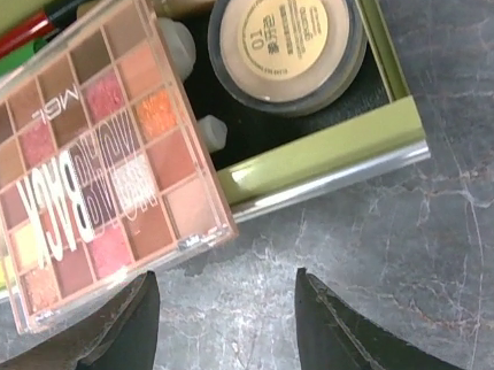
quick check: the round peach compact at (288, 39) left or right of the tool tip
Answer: right
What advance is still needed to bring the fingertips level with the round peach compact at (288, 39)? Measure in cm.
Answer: 9.7 centimetres
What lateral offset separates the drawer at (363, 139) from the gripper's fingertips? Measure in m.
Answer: right 0.043 metres
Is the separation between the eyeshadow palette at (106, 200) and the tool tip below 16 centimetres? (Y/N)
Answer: Y
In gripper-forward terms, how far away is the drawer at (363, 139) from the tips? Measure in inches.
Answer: 1.5 inches
